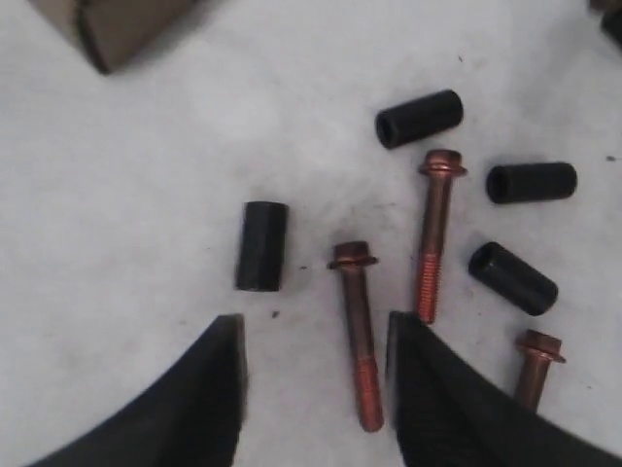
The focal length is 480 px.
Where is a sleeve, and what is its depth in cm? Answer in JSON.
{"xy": [260, 246], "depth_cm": 18.7}
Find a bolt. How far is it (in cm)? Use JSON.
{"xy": [355, 332], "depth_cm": 19.4}
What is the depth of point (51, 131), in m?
0.187
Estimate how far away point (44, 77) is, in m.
0.190
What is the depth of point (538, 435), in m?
0.067
